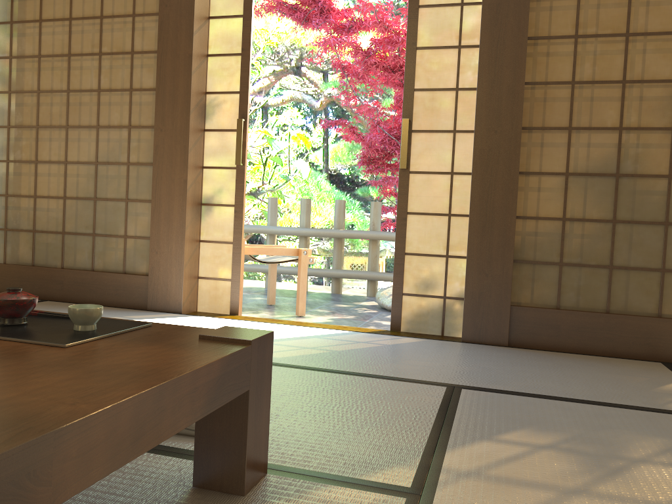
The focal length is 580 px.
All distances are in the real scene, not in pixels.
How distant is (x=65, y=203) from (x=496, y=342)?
10.1 ft

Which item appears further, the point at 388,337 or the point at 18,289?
the point at 388,337

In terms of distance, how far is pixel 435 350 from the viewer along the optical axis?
302 centimetres

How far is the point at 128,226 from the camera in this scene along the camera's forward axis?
3.99 metres

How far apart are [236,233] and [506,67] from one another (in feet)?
6.40

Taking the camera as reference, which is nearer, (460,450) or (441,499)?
(441,499)

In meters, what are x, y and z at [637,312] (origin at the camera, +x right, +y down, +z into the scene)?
(1.63, 0.32, 3.14)

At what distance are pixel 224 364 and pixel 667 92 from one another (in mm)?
2952

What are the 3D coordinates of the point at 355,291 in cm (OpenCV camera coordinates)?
(26, 52, 771)

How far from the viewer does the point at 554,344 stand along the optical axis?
10.5 feet

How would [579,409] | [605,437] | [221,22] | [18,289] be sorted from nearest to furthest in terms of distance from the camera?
[18,289], [605,437], [579,409], [221,22]

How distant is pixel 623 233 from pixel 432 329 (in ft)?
3.93

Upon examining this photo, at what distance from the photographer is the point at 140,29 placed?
393 centimetres

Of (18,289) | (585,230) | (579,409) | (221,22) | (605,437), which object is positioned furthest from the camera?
(221,22)

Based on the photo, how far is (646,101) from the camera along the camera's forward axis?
310cm

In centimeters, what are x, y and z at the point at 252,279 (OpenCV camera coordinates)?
(-141, 46, 984)

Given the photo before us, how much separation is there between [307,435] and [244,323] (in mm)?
1890

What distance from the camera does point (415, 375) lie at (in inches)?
97.3

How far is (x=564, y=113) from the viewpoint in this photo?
321cm

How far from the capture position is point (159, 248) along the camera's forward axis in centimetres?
382

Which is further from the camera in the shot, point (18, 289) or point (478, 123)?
point (478, 123)

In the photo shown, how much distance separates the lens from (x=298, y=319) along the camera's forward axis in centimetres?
449

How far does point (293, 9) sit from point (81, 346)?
6.83m
